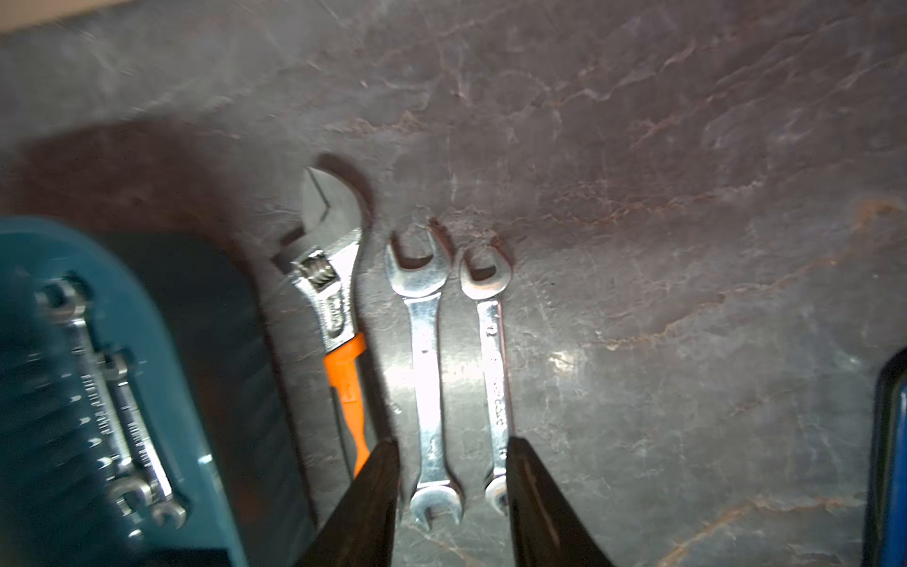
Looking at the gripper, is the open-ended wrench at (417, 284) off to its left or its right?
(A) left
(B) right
A
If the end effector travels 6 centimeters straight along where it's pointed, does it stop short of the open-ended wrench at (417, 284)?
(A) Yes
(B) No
A
